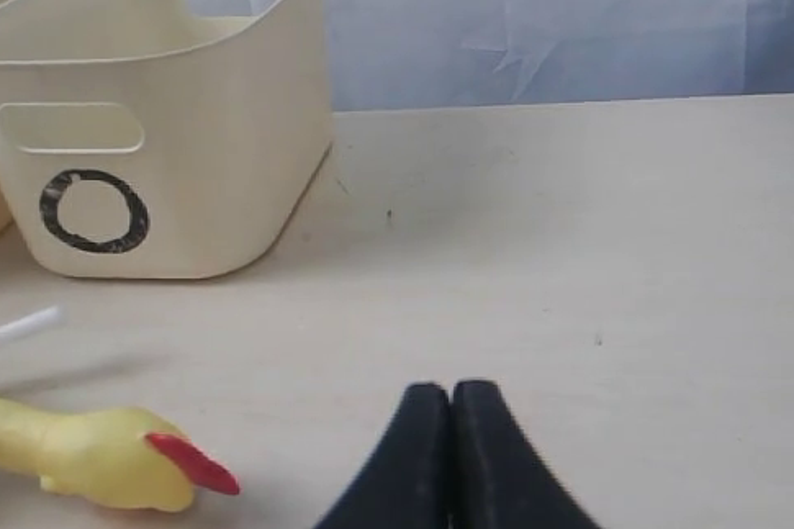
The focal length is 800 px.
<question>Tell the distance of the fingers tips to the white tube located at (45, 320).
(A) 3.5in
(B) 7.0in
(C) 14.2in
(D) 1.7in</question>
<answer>C</answer>
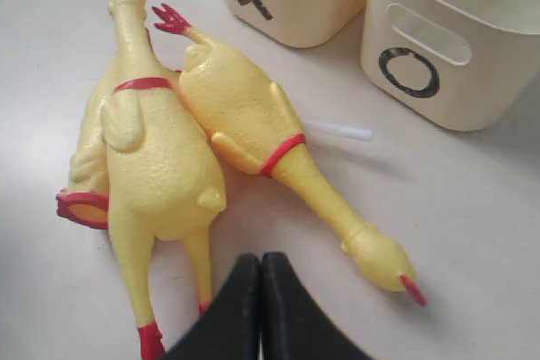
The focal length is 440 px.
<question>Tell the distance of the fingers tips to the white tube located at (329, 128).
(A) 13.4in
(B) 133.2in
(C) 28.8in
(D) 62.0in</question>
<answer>A</answer>
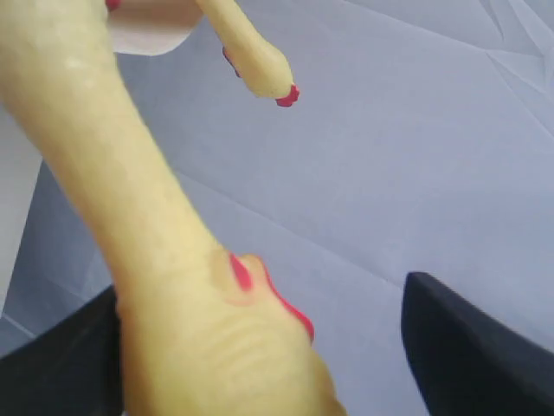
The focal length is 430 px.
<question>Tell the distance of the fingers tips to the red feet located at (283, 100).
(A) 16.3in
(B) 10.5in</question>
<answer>B</answer>
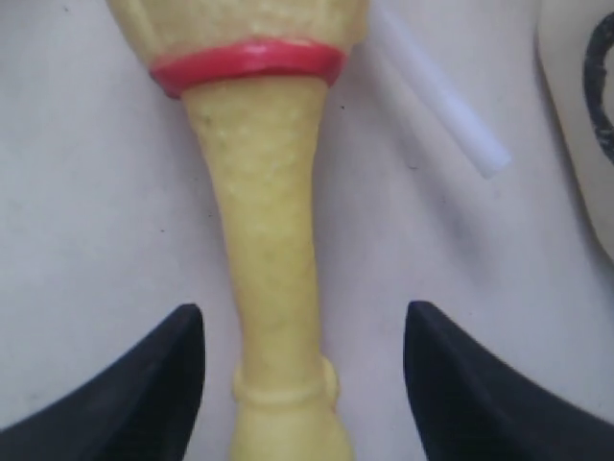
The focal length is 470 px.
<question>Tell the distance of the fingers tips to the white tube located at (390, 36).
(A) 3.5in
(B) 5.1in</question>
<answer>B</answer>
